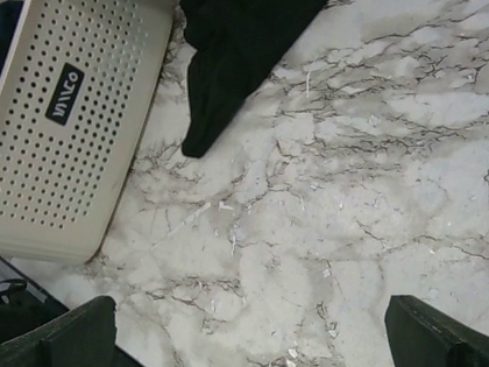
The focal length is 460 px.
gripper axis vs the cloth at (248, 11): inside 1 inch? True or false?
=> false
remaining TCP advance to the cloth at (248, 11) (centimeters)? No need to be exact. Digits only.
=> 34
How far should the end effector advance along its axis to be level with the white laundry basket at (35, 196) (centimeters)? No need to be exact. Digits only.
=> 25
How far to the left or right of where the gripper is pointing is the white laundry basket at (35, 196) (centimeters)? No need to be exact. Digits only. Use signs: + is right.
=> -22
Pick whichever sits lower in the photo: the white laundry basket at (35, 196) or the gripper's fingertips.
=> the gripper's fingertips
